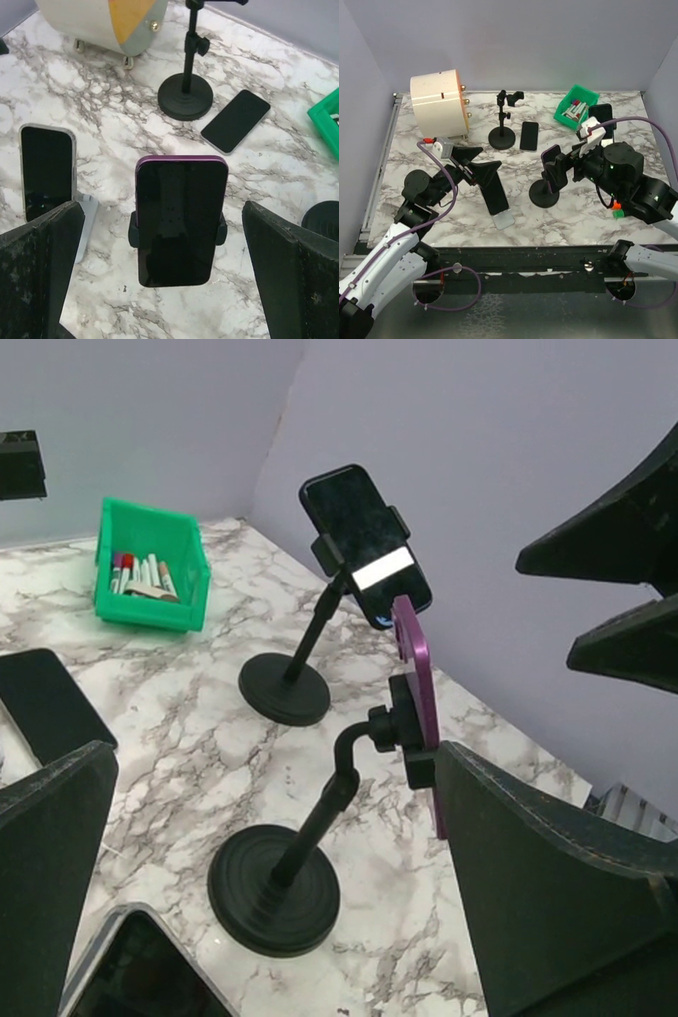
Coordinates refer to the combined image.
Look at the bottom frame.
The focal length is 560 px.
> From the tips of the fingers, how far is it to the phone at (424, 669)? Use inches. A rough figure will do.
6
